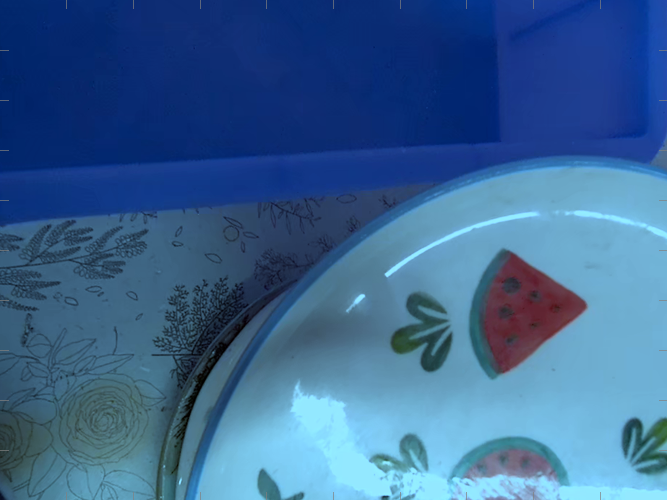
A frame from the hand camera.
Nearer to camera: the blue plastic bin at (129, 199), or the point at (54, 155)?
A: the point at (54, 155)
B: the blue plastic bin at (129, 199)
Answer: B: the blue plastic bin at (129, 199)
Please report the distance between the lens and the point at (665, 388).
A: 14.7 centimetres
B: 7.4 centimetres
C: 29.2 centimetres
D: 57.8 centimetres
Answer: A: 14.7 centimetres
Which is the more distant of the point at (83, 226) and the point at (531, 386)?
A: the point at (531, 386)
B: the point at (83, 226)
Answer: B: the point at (83, 226)
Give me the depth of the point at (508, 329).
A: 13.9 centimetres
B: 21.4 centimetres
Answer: A: 13.9 centimetres
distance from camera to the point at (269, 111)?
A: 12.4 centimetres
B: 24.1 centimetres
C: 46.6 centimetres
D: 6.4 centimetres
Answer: B: 24.1 centimetres
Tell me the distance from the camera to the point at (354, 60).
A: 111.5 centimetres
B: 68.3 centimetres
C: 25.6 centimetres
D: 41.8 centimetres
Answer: C: 25.6 centimetres
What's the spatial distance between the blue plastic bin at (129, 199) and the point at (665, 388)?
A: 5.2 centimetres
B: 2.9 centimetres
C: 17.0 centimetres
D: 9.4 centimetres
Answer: C: 17.0 centimetres
